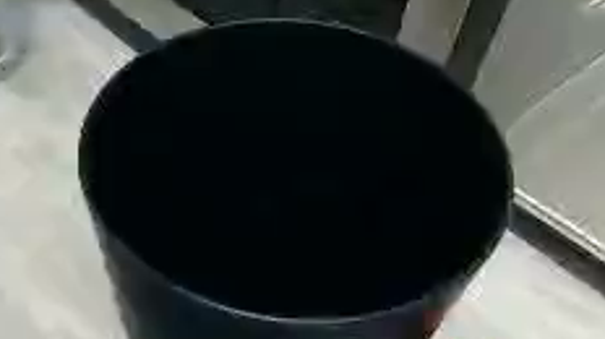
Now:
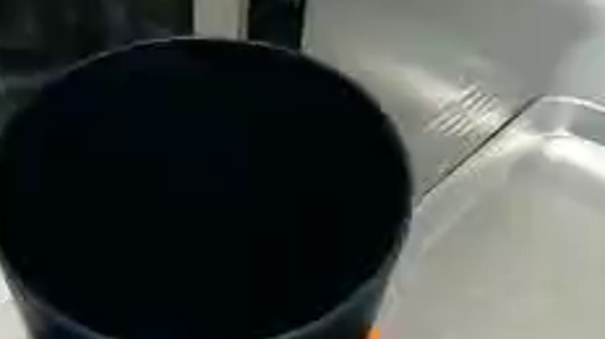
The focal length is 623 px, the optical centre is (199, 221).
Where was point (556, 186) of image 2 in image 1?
out of view
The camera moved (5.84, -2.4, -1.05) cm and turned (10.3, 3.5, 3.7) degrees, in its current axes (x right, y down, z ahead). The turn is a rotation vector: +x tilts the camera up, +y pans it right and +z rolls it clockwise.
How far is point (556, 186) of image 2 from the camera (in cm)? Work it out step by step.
Match in image 1: out of view, so can't triangulate
Depth ≈ 44.7 cm
